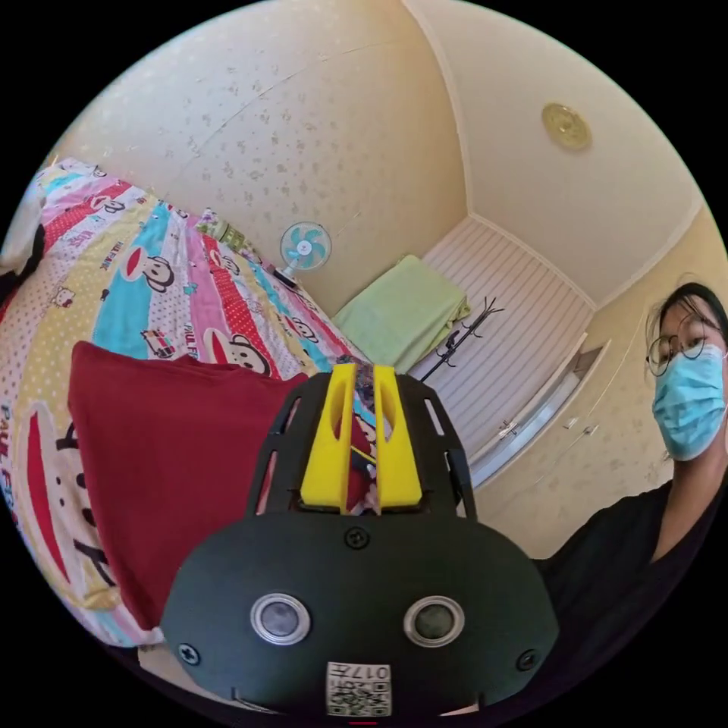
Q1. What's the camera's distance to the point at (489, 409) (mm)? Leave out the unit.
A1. 2493

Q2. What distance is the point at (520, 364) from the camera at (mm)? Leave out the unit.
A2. 2409

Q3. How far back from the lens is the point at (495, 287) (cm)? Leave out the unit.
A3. 260.0

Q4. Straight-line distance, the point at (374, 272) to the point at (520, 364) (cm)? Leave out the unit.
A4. 229.0

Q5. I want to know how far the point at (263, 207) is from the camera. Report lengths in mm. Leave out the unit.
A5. 1280

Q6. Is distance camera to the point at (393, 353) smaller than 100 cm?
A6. No.

